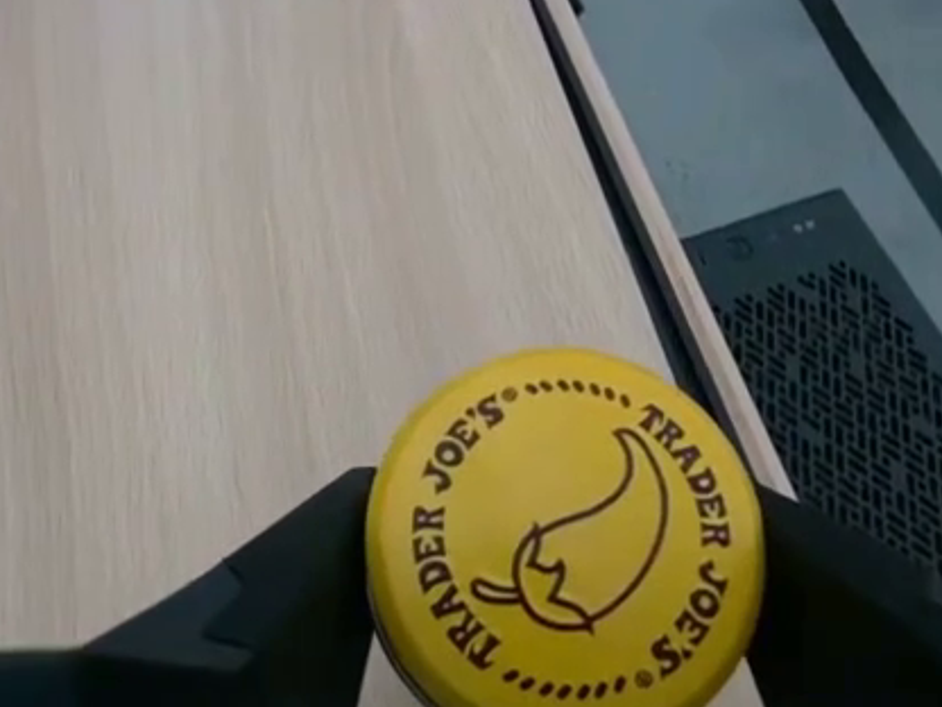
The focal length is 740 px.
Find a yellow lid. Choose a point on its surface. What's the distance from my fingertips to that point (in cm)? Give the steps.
Where the fingertips would meet: at (557, 507), depth ≈ 10.9 cm
Yellow lid: at (564, 549), depth ≈ 8.2 cm
Ahead = object depth - fingertip depth = 8.2 - 10.9 = -2.7 cm
Right of the fingertips ≈ -0.2 cm
Down from the fingertips ≈ 0.0 cm
Distance = √(ahead² + right² + down²) = √((-2.7)² + (-0.2)² + 0.0²) = 2.7 cm
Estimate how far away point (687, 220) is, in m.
1.348
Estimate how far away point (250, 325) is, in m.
0.215
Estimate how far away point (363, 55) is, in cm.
25.7
